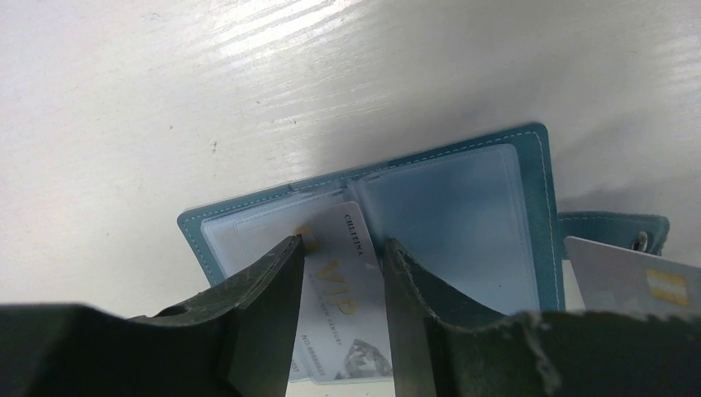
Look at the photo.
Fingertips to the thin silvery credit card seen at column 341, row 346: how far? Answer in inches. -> 2.2
